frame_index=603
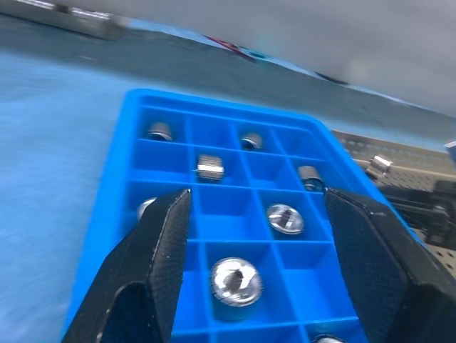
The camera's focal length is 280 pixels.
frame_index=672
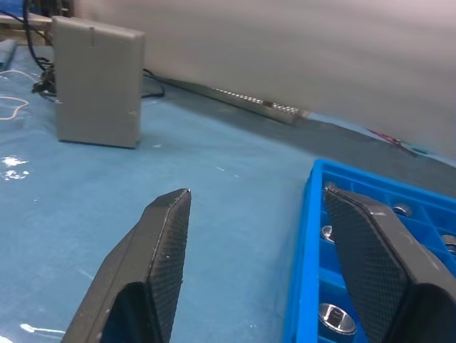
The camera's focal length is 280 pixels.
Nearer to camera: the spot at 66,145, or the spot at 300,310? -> The spot at 300,310.
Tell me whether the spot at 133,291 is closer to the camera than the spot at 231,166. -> Yes.
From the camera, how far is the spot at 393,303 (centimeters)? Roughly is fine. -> Roughly 6 centimeters.
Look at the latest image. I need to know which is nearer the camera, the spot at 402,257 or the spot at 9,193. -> The spot at 402,257.
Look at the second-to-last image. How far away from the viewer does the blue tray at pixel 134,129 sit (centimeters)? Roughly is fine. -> Roughly 24 centimeters.
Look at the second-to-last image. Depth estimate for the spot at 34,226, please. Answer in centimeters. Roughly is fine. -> Roughly 20 centimeters.
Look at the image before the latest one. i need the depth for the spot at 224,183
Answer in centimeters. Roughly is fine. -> Roughly 27 centimeters.
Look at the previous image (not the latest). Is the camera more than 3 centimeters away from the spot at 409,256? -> Yes.
